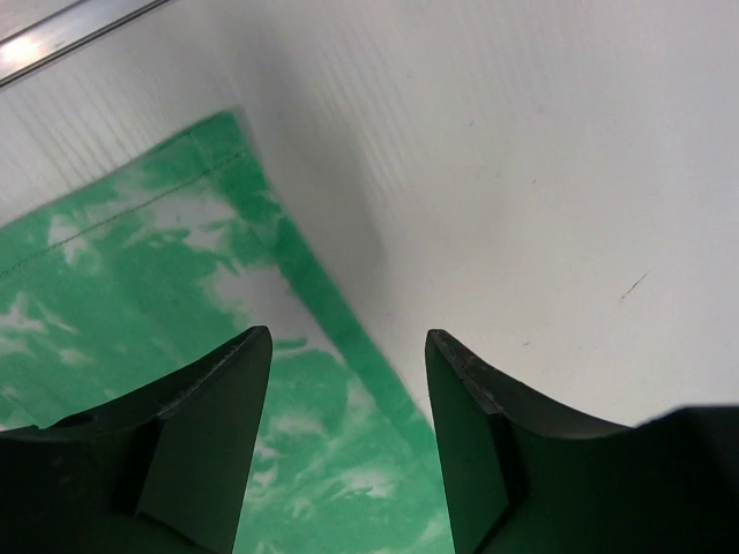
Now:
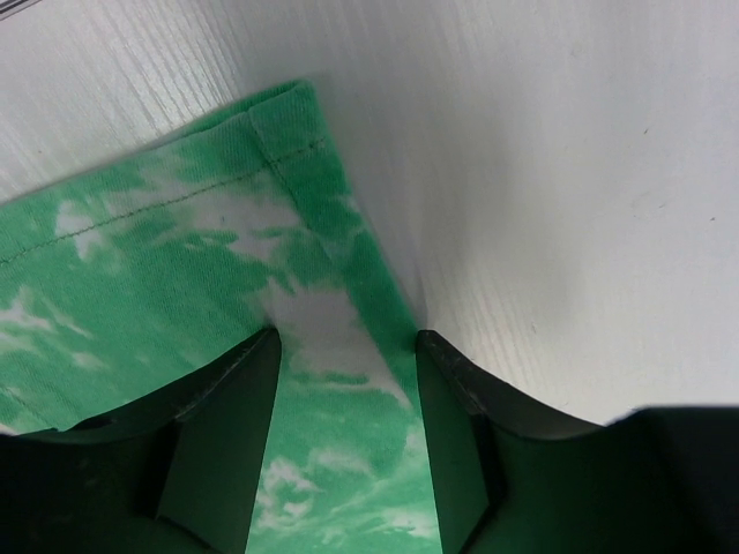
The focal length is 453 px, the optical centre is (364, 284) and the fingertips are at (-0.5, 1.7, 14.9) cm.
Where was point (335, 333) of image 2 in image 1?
[273, 304]
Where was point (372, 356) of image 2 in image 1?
[307, 320]
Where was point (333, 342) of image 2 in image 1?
[273, 312]
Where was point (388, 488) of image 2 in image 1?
[341, 448]
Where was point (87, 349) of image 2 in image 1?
[72, 345]
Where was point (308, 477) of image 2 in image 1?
[271, 445]
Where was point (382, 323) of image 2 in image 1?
[310, 290]
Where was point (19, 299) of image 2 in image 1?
[16, 304]
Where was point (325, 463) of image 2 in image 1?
[283, 429]
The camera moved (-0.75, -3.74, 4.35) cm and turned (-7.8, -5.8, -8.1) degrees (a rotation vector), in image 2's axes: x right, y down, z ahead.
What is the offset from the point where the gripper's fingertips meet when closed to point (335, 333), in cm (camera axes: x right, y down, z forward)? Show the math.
Same point in image 1: (273, 304)
Lens distortion: small
Without the rotation = (273, 304) rotated by (7.8, 5.8, 8.1) degrees = (322, 233)
Parallax in y = 233 - 333 = -100 px
Pixels from centre = 233 - 284 = -51 px
Depth = (focal length * move down - pixels from centre * move ahead) / parallax = (453 * (-3.74) - (-51) * 4.35) / (-100) = (-1694.22 - (-221.85)) / (-100) = -1472.37 / (-100) = 14.7 cm
Right of the camera = (x - centre x) * depth / focal length = (335 - 364) * 14.7 / 453 = -0.9 cm
Down from the camera = (y - centre y) * depth / focal length = (333 - 284) * 14.7 / 453 = 1.6 cm
Offset = (right, down, depth) - fingertips = (-0.9, 1.6, 14.7) - (-0.5, 1.7, 14.9) = (-0.4, -0.1, -0.2) cm
Between the fingers? yes
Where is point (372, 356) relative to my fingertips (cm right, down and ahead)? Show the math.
Same point in image 1: (307, 320)
Lens distortion: small
Without the rotation = (307, 320) rotated by (7.8, 5.8, 8.1) degrees = (353, 253)
Parallax in y = 253 - 356 = -103 px
Pixels from centre = 253 - 284 = -31 px
Depth = (focal length * move down - pixels from centre * move ahead) / parallax = (453 * (-3.74) - (-31) * 4.35) / (-103) = (-1694.22 - (-134.85)) / (-103) = -1559.37 / (-103) = 15.1 cm
Right of the camera = (x - centre x) * depth / focal length = (372 - 364) * 15.1 / 453 = 0.3 cm
Down from the camera = (y - centre y) * depth / focal length = (356 - 284) * 15.1 / 453 = 2.4 cm
Offset = (right, down, depth) - fingertips = (0.3, 2.4, 15.1) - (-0.5, 1.7, 14.9) = (0.8, 0.7, 0.2) cm
Between the fingers? yes
